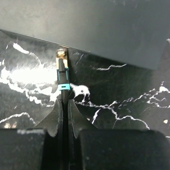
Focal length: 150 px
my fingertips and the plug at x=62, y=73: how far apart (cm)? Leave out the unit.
3.1

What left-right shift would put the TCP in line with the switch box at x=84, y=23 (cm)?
right by 1.7

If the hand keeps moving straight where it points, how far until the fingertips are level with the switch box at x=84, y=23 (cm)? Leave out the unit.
3.8

